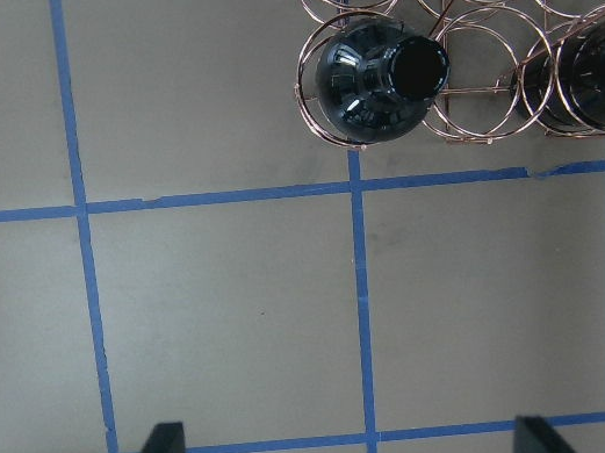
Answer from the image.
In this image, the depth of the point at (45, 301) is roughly 49 centimetres.
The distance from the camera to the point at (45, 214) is 48 centimetres.
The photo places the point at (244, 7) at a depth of 46 centimetres.
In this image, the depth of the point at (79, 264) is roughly 49 centimetres.
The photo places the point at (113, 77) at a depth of 47 centimetres.
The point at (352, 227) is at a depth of 48 centimetres.
